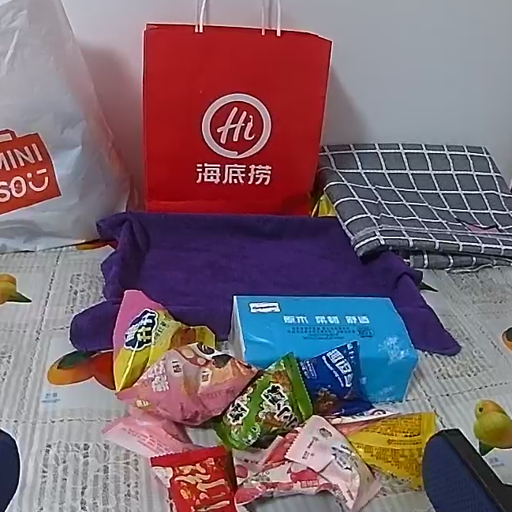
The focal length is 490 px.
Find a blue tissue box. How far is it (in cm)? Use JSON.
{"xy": [322, 342], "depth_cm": 39.2}
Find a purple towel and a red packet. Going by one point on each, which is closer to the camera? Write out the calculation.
Purple towel: at (231, 263), depth ≈ 58.5 cm
Red packet: at (203, 496), depth ≈ 30.3 cm
Depths: 30.3 < 58.5
Answer: red packet
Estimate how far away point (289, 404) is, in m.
0.364
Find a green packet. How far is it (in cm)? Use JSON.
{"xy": [263, 405], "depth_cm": 35.5}
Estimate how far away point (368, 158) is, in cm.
70.7
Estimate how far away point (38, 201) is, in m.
0.545
